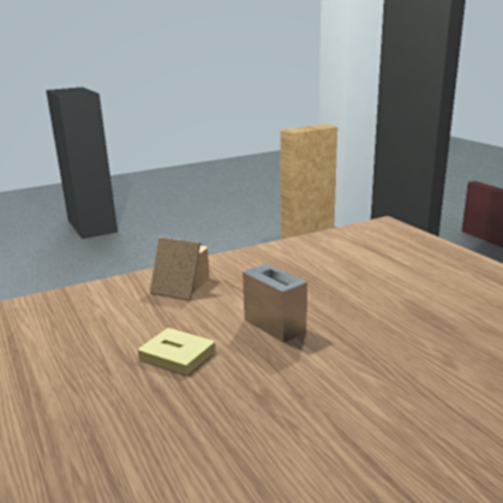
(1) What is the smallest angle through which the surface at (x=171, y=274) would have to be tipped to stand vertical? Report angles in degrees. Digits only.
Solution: 29
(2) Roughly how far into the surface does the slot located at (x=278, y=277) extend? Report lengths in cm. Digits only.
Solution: 0.8
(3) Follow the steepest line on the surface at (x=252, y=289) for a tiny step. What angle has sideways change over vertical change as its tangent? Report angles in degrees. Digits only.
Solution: 0
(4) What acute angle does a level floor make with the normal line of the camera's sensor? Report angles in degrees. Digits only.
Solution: 22
